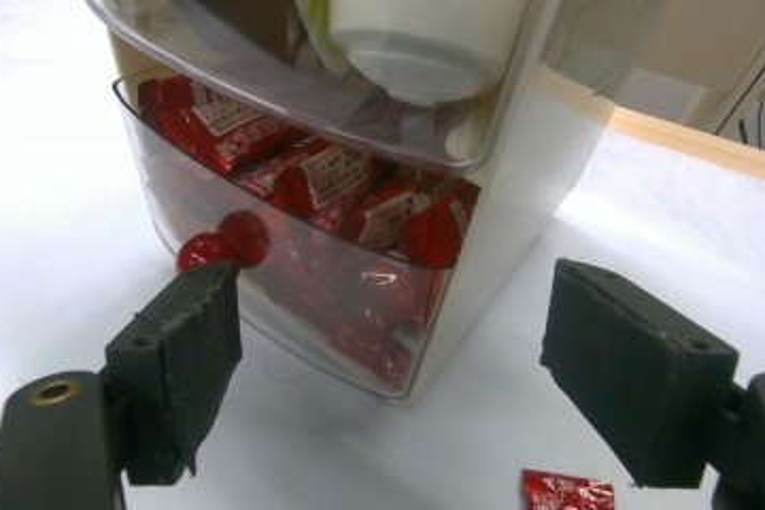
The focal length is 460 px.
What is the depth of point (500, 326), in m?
0.19
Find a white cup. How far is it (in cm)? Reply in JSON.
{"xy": [430, 47], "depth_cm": 7.5}
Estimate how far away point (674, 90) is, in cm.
148.3
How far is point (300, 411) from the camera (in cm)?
15.9
